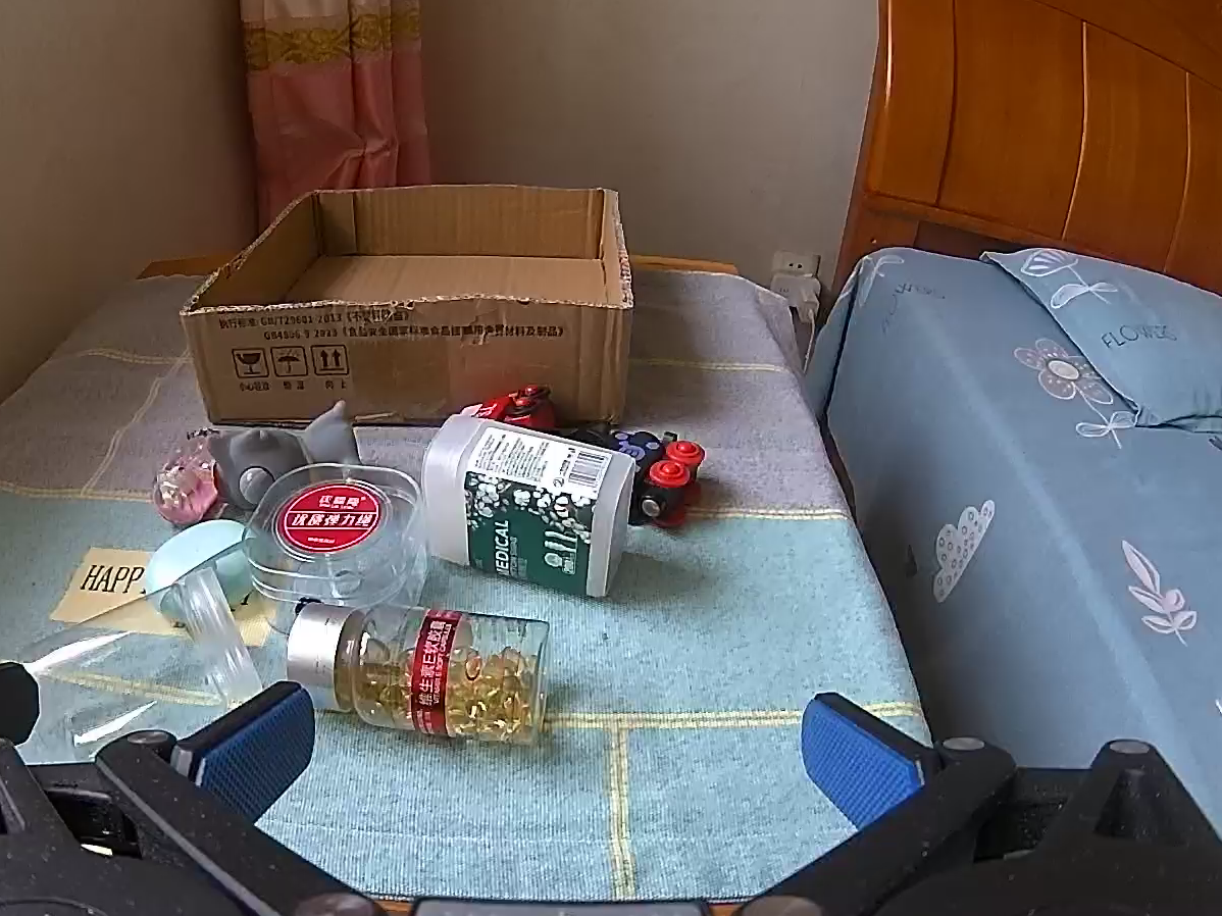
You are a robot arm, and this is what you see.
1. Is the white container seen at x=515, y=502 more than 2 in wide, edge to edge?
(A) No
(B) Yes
B
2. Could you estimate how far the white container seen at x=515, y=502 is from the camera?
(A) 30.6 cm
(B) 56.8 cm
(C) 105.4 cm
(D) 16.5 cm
A
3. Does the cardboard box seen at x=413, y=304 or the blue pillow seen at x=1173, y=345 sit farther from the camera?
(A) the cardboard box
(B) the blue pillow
B
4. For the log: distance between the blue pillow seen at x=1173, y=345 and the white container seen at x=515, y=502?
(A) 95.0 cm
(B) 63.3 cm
A
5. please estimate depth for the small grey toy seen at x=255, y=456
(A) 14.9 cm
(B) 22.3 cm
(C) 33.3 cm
C
